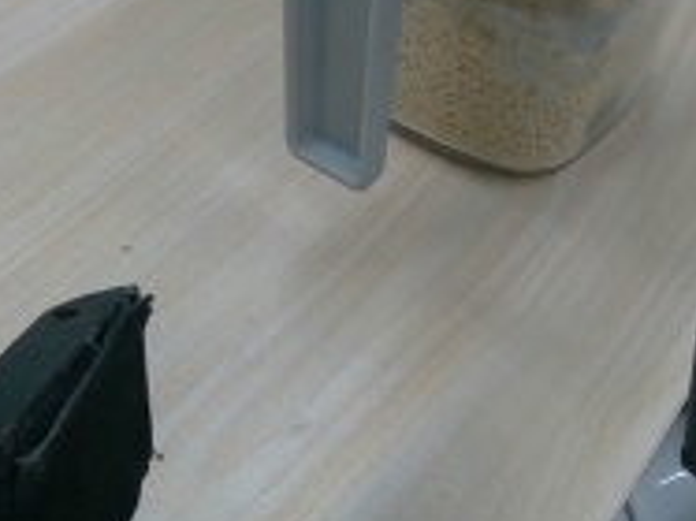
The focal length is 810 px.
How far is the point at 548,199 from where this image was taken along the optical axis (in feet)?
0.66

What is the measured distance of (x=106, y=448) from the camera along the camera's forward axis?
3.32 inches

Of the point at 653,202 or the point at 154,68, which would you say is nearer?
the point at 653,202

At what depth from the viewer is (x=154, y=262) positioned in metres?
0.19

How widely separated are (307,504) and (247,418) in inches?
0.87

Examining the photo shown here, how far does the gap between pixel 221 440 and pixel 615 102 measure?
4.92 inches

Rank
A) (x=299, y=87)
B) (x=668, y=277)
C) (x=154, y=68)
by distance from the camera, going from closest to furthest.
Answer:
(x=299, y=87), (x=668, y=277), (x=154, y=68)

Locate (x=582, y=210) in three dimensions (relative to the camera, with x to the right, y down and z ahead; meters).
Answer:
(0.058, -0.012, 0.198)

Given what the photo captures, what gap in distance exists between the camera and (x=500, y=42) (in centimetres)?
17.3

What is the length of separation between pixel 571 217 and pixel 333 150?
64mm

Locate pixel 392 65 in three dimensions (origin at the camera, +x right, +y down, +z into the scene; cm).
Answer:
(0.8, -3.6, 15.0)

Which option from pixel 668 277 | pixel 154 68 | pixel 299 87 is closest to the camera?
pixel 299 87

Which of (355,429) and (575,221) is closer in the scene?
(355,429)

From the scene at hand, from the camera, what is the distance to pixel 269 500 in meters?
0.16

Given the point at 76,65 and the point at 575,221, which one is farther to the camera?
the point at 76,65

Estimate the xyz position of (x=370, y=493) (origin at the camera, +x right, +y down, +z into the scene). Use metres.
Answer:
(0.004, 0.045, 0.157)

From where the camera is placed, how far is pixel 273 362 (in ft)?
0.57

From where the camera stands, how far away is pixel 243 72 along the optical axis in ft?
0.75

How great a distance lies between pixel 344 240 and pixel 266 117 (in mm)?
47

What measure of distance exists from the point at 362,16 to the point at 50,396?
3.76 inches

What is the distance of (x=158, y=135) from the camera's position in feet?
0.70

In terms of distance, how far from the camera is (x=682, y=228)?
0.636 feet

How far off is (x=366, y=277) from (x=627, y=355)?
0.06 meters
